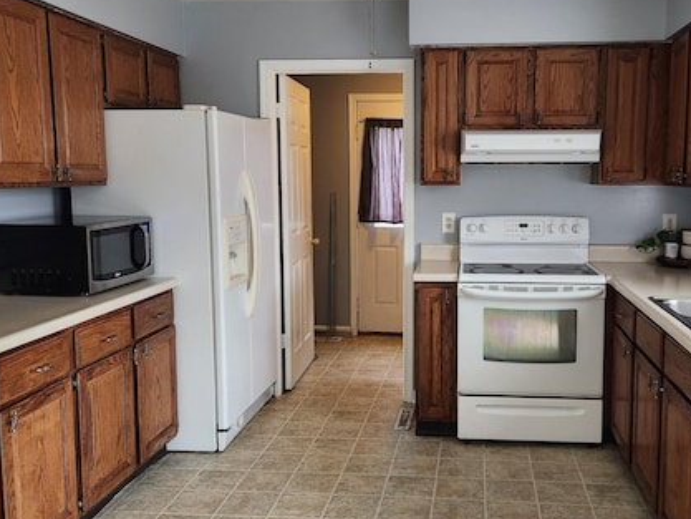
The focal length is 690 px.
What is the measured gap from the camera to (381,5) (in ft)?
13.3

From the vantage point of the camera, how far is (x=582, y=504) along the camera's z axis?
2832 millimetres

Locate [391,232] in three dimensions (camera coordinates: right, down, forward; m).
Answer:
(0.41, -0.23, 5.94)

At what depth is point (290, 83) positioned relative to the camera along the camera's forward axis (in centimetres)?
443

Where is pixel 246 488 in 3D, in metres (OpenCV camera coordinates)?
(-0.44, 1.02, 3.13)

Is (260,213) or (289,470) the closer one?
(289,470)

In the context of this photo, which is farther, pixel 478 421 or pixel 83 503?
pixel 478 421

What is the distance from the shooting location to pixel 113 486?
2953mm

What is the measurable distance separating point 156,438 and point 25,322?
1.06 meters

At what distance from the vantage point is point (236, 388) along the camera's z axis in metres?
3.62

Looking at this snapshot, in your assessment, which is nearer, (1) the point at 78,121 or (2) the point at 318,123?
(1) the point at 78,121

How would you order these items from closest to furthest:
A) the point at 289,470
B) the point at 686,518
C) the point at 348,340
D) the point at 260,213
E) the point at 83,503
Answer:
the point at 686,518 → the point at 83,503 → the point at 289,470 → the point at 260,213 → the point at 348,340

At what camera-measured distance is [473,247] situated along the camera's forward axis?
396 cm

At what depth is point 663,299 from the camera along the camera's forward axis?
2689 mm

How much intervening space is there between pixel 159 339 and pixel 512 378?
5.67 feet

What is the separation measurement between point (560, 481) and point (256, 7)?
314 cm

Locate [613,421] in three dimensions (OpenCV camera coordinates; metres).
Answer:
(1.33, 0.81, 3.32)

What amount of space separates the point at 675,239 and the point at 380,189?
8.80 ft

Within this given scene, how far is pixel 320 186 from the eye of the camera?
6.03 m

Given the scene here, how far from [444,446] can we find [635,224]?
169cm

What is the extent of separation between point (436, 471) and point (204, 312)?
4.44 ft

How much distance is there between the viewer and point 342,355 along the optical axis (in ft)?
17.7

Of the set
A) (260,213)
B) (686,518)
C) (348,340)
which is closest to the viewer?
(686,518)
